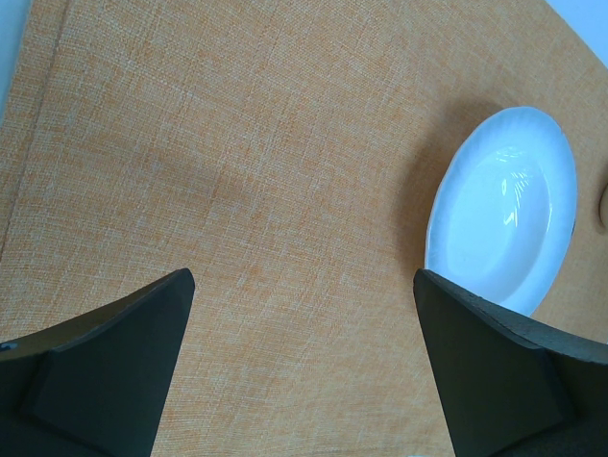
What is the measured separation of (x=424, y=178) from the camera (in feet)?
0.998

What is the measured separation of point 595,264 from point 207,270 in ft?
1.714

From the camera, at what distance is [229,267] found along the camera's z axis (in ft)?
0.776

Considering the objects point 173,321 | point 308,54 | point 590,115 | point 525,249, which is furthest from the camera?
point 590,115

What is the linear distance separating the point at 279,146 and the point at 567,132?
0.343 metres

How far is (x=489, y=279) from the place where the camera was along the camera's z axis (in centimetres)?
35.9

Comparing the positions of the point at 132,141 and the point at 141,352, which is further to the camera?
the point at 132,141

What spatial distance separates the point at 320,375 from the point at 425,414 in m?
0.149

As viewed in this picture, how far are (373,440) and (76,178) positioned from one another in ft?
1.028

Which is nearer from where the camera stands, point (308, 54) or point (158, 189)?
point (158, 189)

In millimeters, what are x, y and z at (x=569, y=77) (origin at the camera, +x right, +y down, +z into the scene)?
(269, -153, 379)

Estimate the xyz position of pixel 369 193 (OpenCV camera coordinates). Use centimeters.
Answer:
(4.8, -2.5, 27.9)

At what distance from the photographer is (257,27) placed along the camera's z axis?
0.219 metres

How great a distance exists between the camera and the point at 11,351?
0.070 m

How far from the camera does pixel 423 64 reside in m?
0.282

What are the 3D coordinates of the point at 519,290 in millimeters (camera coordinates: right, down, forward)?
(209, 60, 362)

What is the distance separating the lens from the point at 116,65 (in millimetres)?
188

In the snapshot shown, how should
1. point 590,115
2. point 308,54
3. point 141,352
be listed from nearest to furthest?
point 141,352
point 308,54
point 590,115

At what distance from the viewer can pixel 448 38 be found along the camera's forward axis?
0.950ft

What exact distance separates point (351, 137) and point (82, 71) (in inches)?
6.39

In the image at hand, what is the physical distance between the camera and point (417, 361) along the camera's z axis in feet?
1.129

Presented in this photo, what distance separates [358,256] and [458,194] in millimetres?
92

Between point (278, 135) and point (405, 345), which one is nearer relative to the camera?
point (278, 135)
